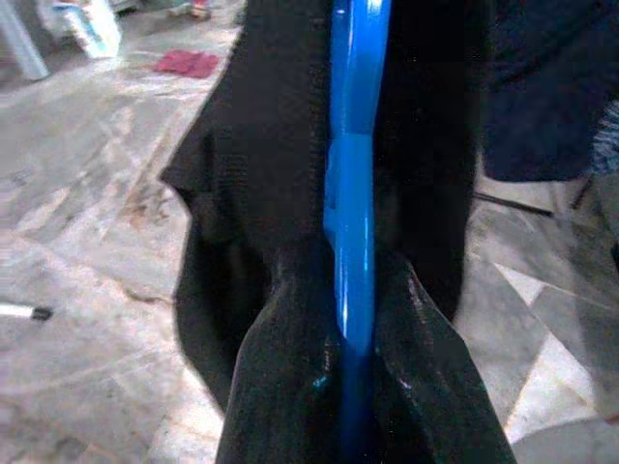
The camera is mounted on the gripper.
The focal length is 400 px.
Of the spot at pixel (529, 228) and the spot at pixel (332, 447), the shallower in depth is the spot at pixel (332, 447).
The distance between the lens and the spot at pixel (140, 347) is 0.835 m.
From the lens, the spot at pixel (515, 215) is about 1.211 m away.
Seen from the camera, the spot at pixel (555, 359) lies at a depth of 0.890 m.
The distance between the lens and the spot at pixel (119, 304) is 0.893 m.
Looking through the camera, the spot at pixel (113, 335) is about 0.847 m away.
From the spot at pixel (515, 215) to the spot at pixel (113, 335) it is 1.151 m.
